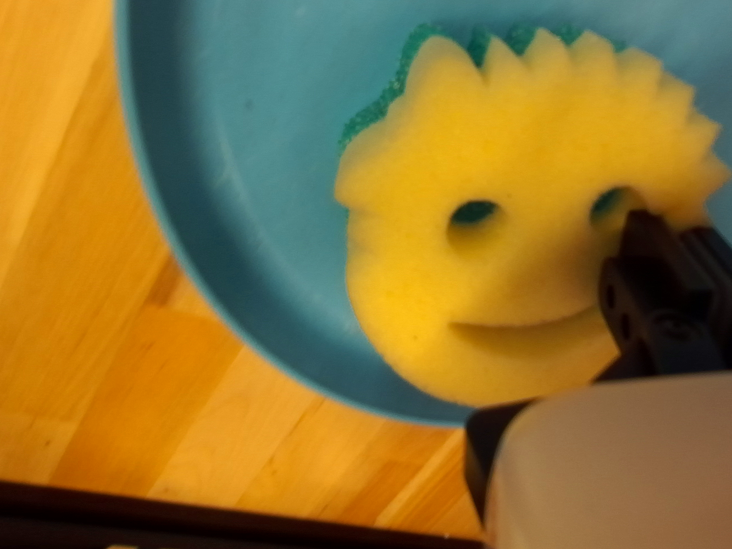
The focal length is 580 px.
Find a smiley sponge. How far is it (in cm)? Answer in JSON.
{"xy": [525, 151], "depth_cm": 13.2}
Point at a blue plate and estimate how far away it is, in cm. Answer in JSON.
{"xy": [246, 135], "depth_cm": 15.3}
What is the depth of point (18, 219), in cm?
15.4
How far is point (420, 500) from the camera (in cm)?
28.5
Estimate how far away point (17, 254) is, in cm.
15.9
